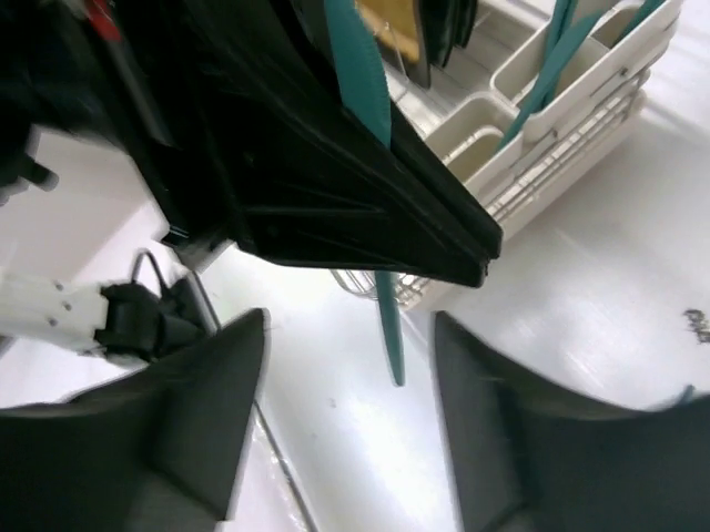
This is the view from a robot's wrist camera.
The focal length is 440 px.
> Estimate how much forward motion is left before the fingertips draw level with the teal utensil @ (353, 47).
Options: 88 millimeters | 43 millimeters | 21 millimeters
43 millimeters
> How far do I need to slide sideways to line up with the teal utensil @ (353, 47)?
right: 2 millimeters
